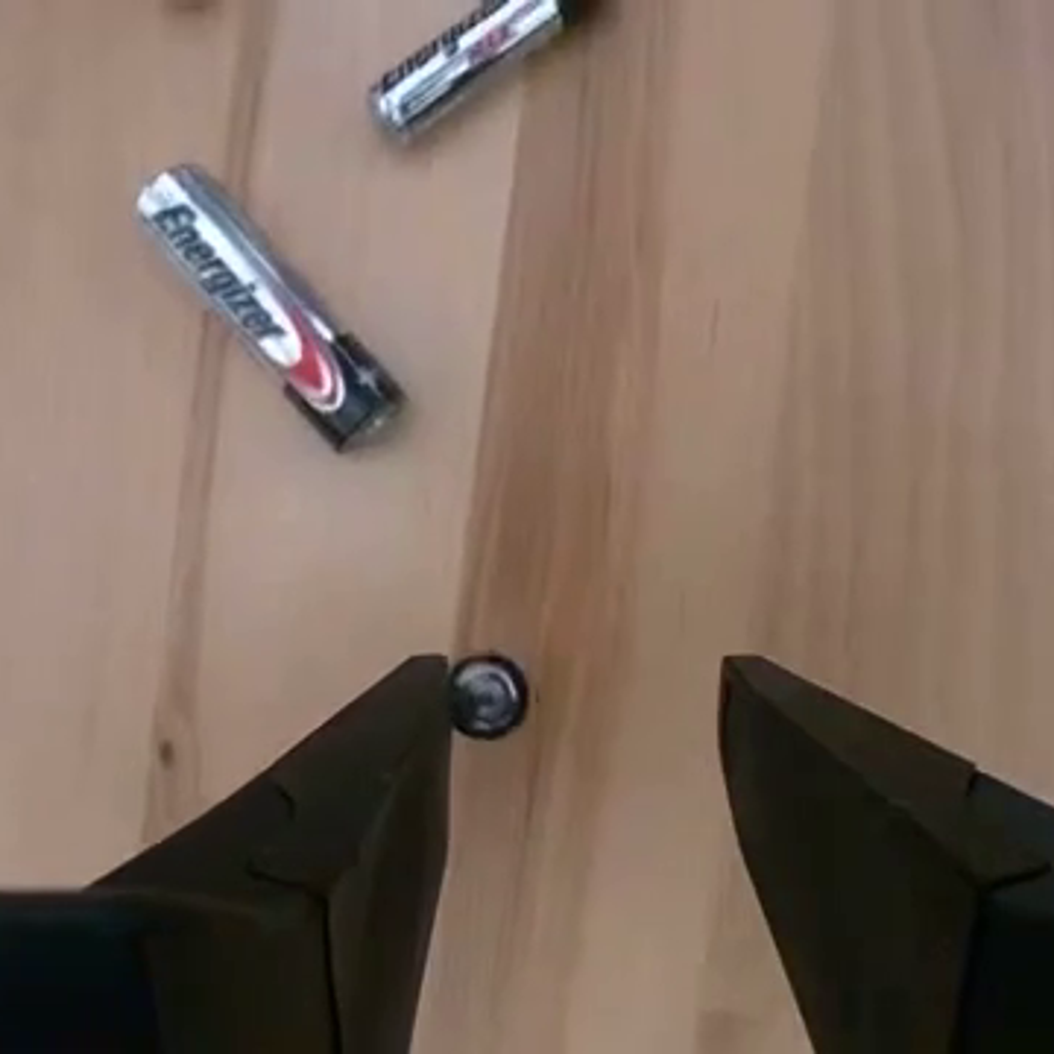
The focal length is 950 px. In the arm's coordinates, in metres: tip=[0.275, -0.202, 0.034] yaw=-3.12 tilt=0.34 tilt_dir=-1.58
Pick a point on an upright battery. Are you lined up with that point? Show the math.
Upright battery: pixel (487, 698)
Spot straight below the gripper: (560, 657)
Error right in the image: about -0.012 m
Error up in the image: about -0.006 m
Image right, in the arm's axes = (cos(yaw), sin(yaw)) = (cos(-3.12), sin(-3.12)) = (-1.000, -0.022)
Image up, in the arm's axes = (-sin(yaw), cos(yaw)) = (0.022, -1.000)
Move = error right * image right + error up * image up = -0.012 * (-1.000, -0.022) + (-0.006) * (0.022, -1.000) = (0.012, 0.006) m
Goal = tip + move = (0.275, -0.202) + (0.012, 0.006) = (0.287, -0.196) m
Distance to move = sqrt(0.012^2 + 0.006^2) = 0.013 m
Lined up (within 0.02 m)? 0.013 < 0.02, so yes
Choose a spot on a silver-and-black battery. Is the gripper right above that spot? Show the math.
Silver-and-black battery: pixel (270, 308)
Spot straight below the gripper: (560, 657)
Error right in the image: about -0.044 m
Error up in the image: about 0.053 m
Image right, in the arm's axes = (cos(yaw), sin(yaw)) = (cos(-3.12), sin(-3.12)) = (-1.000, -0.022)
Image up, in the arm's axes = (-sin(yaw), cos(yaw)) = (0.022, -1.000)
Move = error right * image right + error up * image up = -0.044 * (-1.000, -0.022) + 0.053 * (0.022, -1.000) = (0.045, -0.052) m
Goal = tip + move = (0.275, -0.202) + (0.045, -0.052) = (0.320, -0.254) m
Distance to move = sqrt(0.045^2 + (-0.052)^2) = 0.069 m
Lined up (within 0.02 m)? 0.069 >= 0.02, so no
